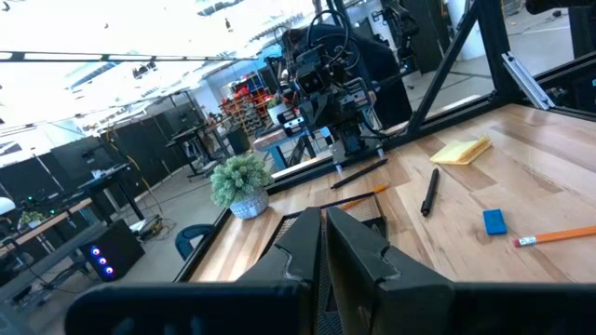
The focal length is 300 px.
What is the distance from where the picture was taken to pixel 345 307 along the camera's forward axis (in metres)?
0.08

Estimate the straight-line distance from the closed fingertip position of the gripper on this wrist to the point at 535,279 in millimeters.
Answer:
285

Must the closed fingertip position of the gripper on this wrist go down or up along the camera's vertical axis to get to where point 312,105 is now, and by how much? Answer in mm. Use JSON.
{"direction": "up", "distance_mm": 149}

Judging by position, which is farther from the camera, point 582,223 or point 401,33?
point 401,33

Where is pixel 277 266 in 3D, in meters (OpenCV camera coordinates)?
(-0.005, 0.020, 0.063)

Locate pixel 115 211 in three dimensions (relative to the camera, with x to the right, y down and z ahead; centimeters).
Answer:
(-249.7, 56.6, 406.0)

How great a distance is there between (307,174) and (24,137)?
4.78 m

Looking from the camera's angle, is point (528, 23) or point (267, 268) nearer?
point (267, 268)

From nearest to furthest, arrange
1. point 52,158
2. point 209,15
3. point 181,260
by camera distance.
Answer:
point 181,260
point 52,158
point 209,15

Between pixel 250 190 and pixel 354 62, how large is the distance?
345 millimetres

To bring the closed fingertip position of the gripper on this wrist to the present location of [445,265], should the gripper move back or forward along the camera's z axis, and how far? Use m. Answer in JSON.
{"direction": "forward", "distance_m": 0.231}

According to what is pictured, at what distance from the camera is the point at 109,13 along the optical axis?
400.5 cm

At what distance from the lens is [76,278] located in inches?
139.22

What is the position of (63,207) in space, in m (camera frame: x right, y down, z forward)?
(-2.638, 0.414, 3.332)

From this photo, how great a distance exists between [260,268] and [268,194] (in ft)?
2.51

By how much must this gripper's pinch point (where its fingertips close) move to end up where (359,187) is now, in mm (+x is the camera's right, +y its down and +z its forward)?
(113, 17, 512)

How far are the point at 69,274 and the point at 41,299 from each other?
403mm

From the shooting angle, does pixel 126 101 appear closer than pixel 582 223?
No

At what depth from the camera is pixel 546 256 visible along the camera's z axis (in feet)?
0.97

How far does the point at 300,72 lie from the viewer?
589 mm

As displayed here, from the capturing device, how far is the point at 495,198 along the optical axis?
1.334ft

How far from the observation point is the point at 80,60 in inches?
161.42

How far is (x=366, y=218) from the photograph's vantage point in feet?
1.65

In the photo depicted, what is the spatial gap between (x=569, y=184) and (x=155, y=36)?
5.14 m

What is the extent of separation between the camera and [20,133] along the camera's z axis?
3.88 m

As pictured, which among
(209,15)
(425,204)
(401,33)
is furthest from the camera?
(209,15)

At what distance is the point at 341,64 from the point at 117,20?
186.82 inches
